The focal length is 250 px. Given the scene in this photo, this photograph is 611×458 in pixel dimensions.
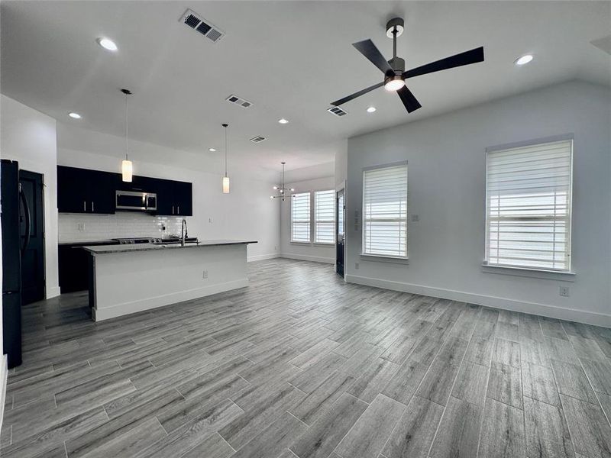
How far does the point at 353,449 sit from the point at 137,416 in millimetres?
1430

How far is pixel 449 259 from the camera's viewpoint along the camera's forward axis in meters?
4.16

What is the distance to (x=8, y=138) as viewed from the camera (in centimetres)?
355

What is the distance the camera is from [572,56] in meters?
2.71

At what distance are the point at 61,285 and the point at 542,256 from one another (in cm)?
786

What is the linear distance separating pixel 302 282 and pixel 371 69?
13.3 ft

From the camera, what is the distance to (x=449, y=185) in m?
4.14

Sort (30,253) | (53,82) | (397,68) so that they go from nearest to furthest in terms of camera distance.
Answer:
(397,68)
(53,82)
(30,253)

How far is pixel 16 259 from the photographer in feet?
7.47

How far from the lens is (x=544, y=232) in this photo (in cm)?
344

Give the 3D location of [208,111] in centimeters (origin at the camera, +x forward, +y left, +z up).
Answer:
(394, 155, 188)

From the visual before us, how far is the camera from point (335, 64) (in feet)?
9.24

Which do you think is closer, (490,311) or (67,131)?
(490,311)

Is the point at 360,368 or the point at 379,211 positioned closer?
the point at 360,368

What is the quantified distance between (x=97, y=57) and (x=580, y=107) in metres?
5.81

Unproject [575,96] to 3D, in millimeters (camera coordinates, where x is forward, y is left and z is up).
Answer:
(3193, -3492, 1714)

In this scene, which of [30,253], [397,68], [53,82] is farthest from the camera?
[30,253]

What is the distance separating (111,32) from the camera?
2.34m

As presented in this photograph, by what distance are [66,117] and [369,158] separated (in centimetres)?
544

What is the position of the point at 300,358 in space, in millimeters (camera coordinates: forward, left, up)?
(2367, 48, -1241)

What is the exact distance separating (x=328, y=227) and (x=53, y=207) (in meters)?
6.41

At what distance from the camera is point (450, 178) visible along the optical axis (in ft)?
13.5

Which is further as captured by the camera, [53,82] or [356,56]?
[53,82]
